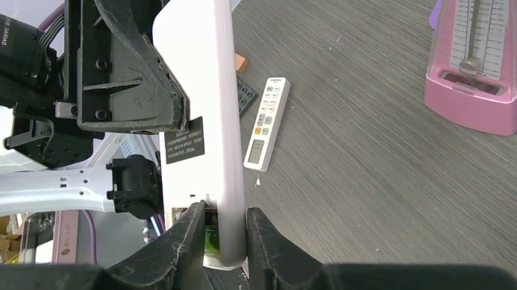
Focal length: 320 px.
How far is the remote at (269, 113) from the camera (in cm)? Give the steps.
Real size ≈ 14.7 cm
Edges: (254, 169), (279, 78)
Size in pixels = sqrt((279 - 254)^2 + (169 - 78)^2) = 94 px
Depth = focal length * real size / size in pixels = 320 * 14.7 / 94 = 50.0 cm
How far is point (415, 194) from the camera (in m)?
0.367
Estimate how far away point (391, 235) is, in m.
0.374
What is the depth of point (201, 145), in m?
0.143
